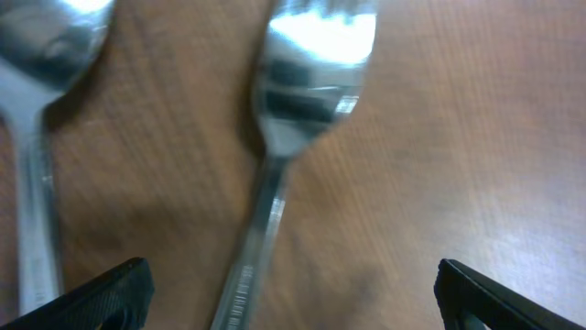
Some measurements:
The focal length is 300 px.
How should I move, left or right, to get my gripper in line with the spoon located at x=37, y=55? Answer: Left
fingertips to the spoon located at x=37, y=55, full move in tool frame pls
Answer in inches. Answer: 2.5 inches left / 2.6 inches up / 0.2 inches forward
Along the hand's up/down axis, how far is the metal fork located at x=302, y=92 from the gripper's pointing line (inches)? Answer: 2.1 inches up
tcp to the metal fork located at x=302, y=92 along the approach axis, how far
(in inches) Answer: 0.6 inches
